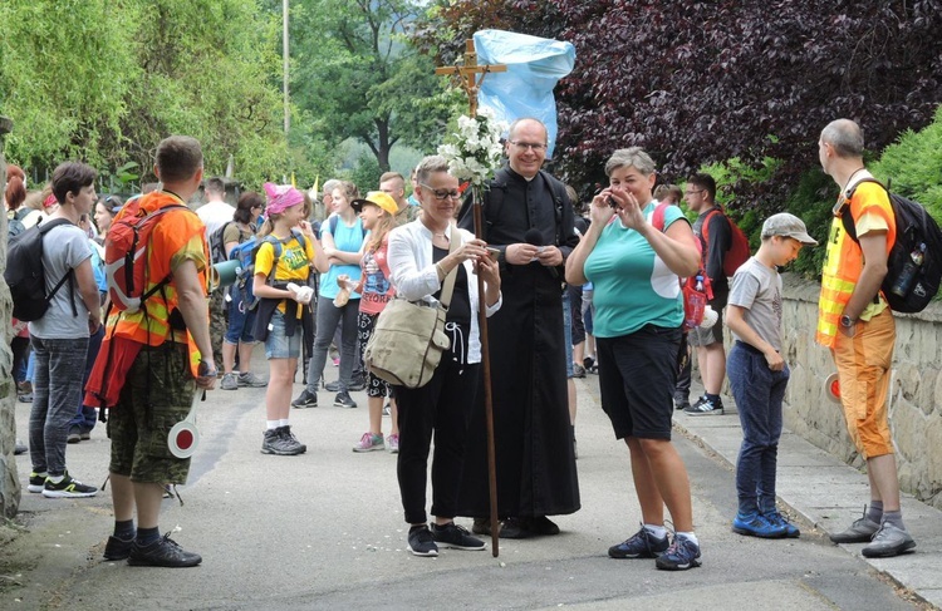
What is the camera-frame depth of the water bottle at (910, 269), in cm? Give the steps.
Opposite edges: (922, 243), (896, 294)
Actual span across the view ≈ 29.2 cm
Span in pixels = √((922 − 896)² + (294 − 243)²) = 57 px
Focal length ≈ 1410 px
Distance = focal length × actual span / span in pixels = 1410 × 29.2 / 57 = 722.3 cm
